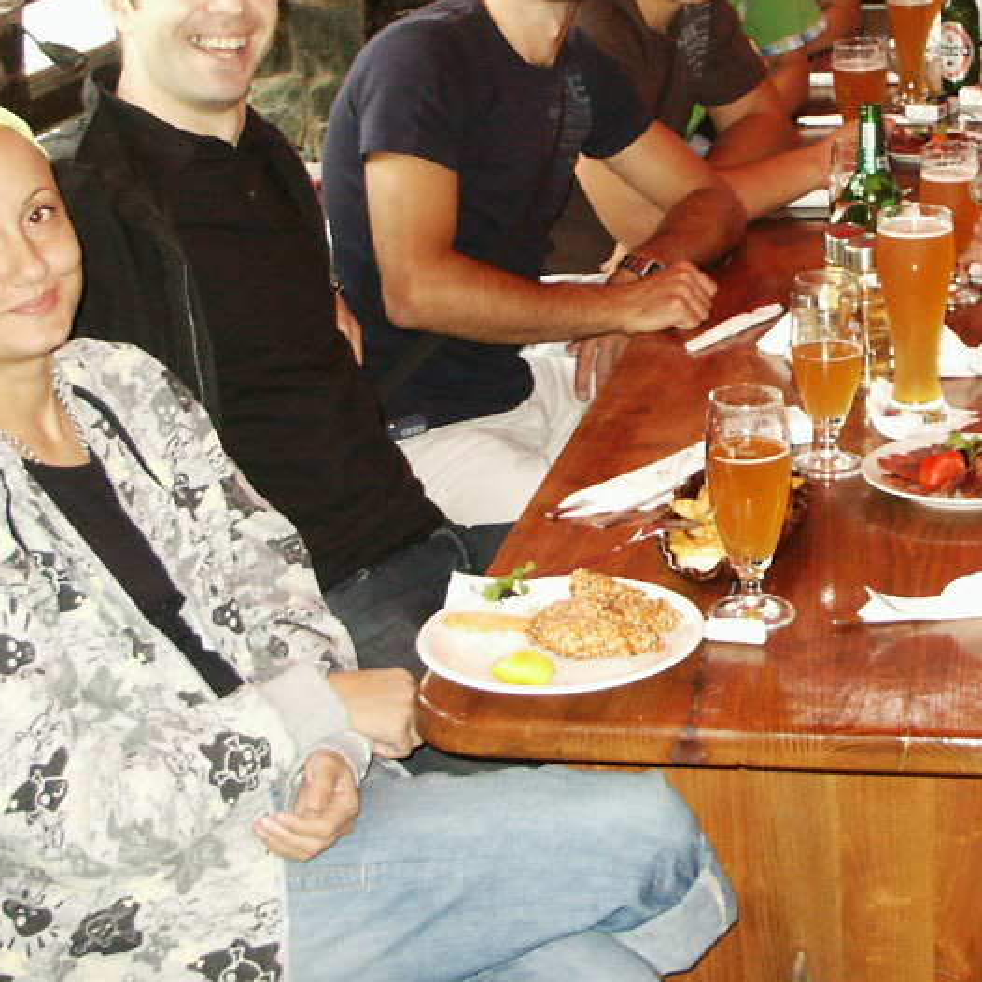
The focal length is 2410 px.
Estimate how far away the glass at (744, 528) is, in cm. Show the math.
Opposite edges: (749, 383), (752, 643)
True size ≈ 22.6 cm
Size in the image = √((752 - 749)² + (643 - 383)²) = 260 px
Depth = focal length × true size / size in the image = 2410 × 22.6 / 260 = 209.5 cm
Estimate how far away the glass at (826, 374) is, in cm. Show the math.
Opposite edges: (818, 268), (838, 479)
True size ≈ 21.5 cm
Size in the image = √((838 - 818)² + (479 - 268)²) = 212 px
Depth = focal length × true size / size in the image = 2410 × 21.5 / 212 = 244.4 cm
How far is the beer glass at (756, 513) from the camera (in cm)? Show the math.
Opposite edges: (748, 383), (751, 643)
True size ≈ 22.6 cm
Size in the image = √((751 - 748)² + (643 - 383)²) = 260 px
Depth = focal length × true size / size in the image = 2410 × 22.6 / 260 = 209.5 cm
